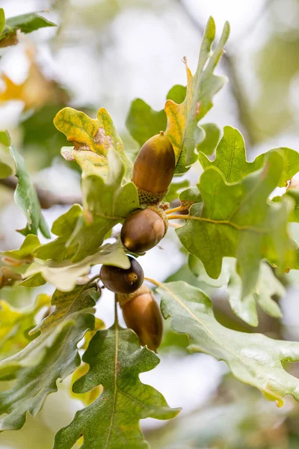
[request] dist the cluster of acorn at [143, 239] to the acorn at [154, 169] in centimetres?
[reply] 3.2 cm
[request] What's the z-distance of the yellowing leaf at [196, 98] from the camera in centimetres?
[reply] 30.1 cm
[request] Range to the cluster of acorn at [143, 239] in centimetres?
[reply] 30.0 cm
[request] Distance of the acorn at [154, 169] from the lens in centimetres?
[reply] 31.5 cm
[request] how far between the point at [102, 167] and the yellowing leaf at [196, 98]
I need it in centimetres.
[reply] 5.1 cm
[request] Distance from the point at [298, 250] to the point at [111, 347] in centimetres?
[reply] 8.9 cm
